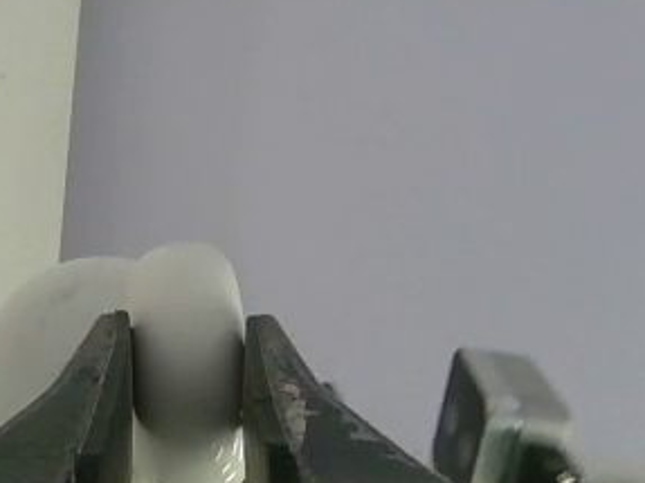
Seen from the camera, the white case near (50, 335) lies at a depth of 6.0 in.
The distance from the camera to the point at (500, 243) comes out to 32.5 in.
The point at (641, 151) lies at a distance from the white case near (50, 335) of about 30.4 in.
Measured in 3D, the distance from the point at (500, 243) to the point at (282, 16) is 11.6 in.
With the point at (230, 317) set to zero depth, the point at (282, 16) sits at 27.1 in.
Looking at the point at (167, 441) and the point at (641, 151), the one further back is the point at (641, 151).
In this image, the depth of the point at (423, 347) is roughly 32.0 in.
